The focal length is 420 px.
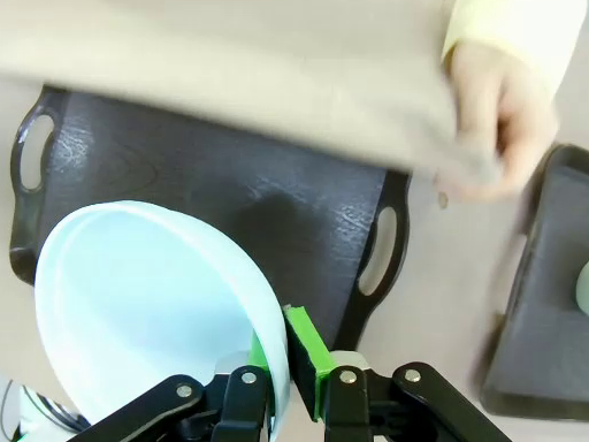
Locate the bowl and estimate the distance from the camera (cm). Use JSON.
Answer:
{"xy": [147, 309], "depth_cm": 16.8}

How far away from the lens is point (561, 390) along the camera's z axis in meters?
0.389

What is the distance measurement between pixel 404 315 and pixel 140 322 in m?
0.292

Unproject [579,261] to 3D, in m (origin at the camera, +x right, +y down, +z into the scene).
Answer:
(0.307, 0.045, 0.377)

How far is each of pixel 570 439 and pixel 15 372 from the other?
0.719 m

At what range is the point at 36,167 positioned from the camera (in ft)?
1.326

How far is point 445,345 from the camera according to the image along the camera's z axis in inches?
15.67

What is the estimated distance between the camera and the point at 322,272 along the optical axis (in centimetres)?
39.8

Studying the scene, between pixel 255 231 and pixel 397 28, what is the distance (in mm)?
246

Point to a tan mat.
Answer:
(217, 54)

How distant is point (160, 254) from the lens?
15.6 centimetres

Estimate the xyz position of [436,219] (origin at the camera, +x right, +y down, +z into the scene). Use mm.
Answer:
(137, -1, 390)

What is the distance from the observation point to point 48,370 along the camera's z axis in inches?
17.06

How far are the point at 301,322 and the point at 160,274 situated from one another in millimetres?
64

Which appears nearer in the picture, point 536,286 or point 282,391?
point 282,391

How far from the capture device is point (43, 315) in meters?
0.155

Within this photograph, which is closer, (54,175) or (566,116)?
(566,116)

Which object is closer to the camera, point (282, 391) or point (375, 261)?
point (282, 391)

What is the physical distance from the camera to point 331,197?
392 millimetres
